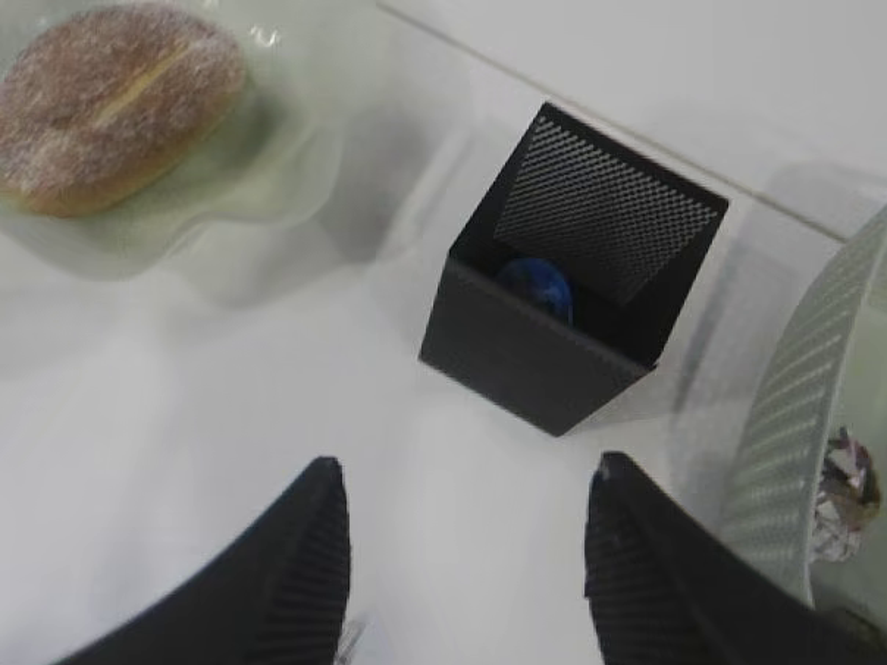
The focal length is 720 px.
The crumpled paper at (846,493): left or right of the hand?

Right.

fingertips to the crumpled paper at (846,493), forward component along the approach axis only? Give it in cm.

About 13.9 centimetres.

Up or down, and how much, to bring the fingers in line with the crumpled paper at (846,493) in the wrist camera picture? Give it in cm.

11.4 centimetres down.

